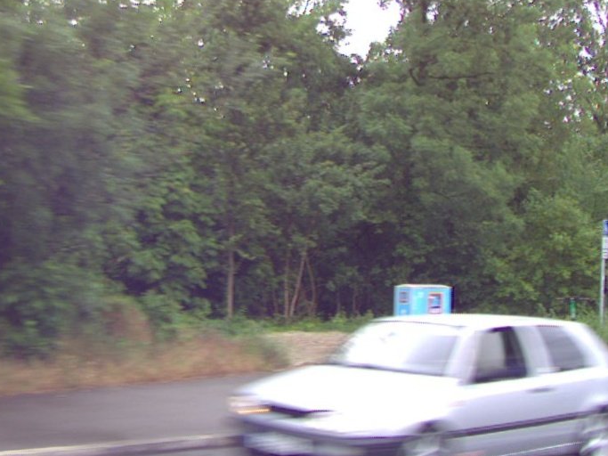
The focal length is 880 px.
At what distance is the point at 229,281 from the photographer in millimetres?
25876

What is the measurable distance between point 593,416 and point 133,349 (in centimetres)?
629

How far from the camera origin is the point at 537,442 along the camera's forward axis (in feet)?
27.5

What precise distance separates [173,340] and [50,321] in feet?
7.27

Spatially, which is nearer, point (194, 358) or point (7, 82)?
point (7, 82)

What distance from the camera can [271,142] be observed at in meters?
25.3

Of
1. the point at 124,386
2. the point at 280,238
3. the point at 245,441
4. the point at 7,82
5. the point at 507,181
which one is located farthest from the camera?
the point at 507,181

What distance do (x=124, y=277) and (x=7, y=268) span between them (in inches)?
426

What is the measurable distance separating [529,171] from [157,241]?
614 inches

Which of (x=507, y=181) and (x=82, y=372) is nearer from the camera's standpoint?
(x=82, y=372)

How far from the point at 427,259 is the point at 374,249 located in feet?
5.69

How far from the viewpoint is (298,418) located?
7865 millimetres

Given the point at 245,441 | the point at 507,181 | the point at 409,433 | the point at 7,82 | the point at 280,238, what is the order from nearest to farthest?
the point at 409,433 < the point at 245,441 < the point at 7,82 < the point at 280,238 < the point at 507,181

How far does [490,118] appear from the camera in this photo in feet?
97.2

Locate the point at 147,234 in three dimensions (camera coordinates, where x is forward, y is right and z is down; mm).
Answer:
(24827, -4445, 142)

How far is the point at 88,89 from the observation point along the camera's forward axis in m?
11.4

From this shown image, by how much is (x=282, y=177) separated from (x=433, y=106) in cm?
508

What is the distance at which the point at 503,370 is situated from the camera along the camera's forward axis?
797 centimetres

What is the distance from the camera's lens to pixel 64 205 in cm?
1258

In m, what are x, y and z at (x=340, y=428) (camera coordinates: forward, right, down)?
(7.55, 0.29, 1.62)

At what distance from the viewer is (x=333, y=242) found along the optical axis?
92.7 ft

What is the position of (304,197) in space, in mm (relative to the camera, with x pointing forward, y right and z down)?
(24563, -71, -793)

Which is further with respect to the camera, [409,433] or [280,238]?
[280,238]
